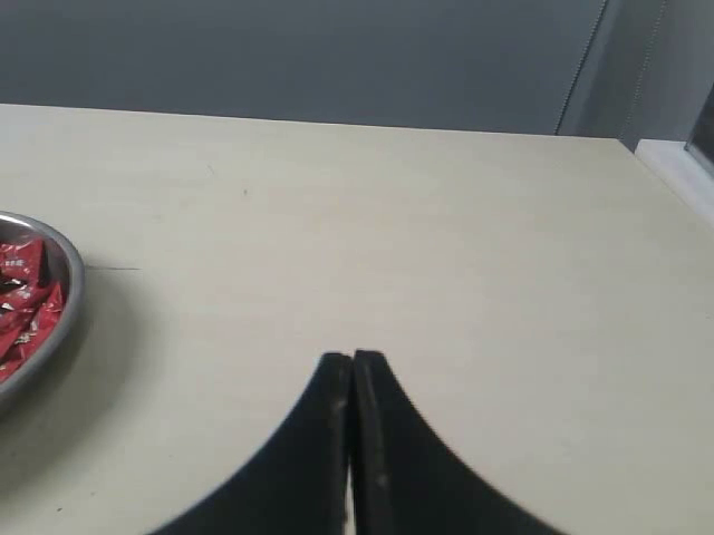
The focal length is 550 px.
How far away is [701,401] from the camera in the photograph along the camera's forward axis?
0.35 meters

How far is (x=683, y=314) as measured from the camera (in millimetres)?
420

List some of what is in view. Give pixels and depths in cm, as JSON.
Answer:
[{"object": "pale ledge", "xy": [681, 173], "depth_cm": 60.9}]

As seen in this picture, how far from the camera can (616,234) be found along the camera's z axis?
506 mm

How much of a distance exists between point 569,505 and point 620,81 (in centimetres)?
73.8

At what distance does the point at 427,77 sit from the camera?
0.86 m

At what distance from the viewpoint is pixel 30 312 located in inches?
13.46

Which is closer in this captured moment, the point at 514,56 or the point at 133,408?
the point at 133,408

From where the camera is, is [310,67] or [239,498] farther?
[310,67]

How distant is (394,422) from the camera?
0.282 ft

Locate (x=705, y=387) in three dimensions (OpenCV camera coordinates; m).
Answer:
(0.229, 0.094, 0.362)

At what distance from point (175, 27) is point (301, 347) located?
654mm

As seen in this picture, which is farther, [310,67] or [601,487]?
[310,67]

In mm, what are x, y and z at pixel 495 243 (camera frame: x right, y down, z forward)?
(123, 0, 480)

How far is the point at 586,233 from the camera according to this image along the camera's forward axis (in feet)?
1.65

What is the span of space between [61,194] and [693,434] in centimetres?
51.5

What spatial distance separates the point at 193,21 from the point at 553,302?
2.223 feet

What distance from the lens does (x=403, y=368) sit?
355mm
